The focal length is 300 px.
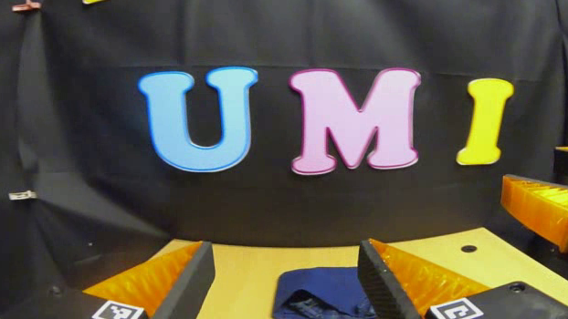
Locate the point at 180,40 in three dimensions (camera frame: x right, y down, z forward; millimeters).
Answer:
(-268, -333, 662)

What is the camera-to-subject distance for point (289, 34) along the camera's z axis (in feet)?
2.165

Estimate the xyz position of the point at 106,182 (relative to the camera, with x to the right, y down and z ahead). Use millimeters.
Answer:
(-533, 101, 780)

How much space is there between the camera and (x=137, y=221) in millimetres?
850

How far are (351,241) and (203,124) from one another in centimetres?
55.9

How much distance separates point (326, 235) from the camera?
2.732 ft

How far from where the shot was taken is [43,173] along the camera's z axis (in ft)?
2.318

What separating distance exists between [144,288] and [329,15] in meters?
0.728

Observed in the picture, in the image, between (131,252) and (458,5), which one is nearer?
(458,5)

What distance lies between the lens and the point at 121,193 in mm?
797

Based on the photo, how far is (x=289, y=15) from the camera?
2.123ft

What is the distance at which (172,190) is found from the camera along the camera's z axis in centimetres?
78.9

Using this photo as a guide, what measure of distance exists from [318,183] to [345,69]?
33.3cm

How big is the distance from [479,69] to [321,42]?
45.7 centimetres

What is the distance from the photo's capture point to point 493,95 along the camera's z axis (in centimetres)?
66.6

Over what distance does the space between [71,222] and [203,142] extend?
561 millimetres

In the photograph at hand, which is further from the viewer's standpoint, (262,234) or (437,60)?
(262,234)

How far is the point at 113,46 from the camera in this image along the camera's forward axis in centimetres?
65.7

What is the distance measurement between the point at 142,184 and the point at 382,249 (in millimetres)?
788

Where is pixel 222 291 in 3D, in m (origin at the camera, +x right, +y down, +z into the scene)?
(-0.154, 0.384, 0.669)

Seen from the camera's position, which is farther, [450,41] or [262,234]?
[262,234]
